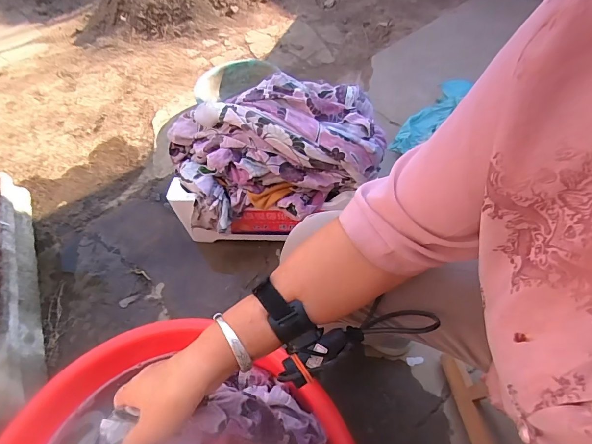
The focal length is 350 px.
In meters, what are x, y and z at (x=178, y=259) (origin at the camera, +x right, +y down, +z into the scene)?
(-0.330, 0.106, 0.961)

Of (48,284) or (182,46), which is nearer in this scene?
(48,284)

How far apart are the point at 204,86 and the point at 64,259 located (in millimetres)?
767

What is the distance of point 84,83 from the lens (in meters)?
1.495

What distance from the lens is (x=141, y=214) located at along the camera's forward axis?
107.5 centimetres

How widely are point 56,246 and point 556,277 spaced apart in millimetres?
1195

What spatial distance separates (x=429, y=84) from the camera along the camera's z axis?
1395 millimetres

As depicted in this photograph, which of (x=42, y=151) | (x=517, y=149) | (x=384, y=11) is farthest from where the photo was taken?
(x=384, y=11)

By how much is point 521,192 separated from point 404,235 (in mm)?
110

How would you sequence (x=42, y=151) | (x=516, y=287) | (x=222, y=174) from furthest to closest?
(x=42, y=151), (x=222, y=174), (x=516, y=287)

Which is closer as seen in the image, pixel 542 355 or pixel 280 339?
pixel 542 355

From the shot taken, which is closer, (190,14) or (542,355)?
(542,355)

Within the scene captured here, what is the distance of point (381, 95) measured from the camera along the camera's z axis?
1.365 m

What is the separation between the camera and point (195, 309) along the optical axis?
34.47 inches

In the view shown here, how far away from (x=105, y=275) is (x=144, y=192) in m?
0.305

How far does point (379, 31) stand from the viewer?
1.494 m

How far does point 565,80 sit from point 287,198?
2.122ft

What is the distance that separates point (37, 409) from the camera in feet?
1.980

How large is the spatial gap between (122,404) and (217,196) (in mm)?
520

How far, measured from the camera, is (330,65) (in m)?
1.456

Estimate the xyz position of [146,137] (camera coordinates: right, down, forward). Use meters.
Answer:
(-0.560, -0.315, 1.274)

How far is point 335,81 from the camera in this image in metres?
1.472

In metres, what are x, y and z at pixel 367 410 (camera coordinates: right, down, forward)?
(0.149, 0.394, 0.738)
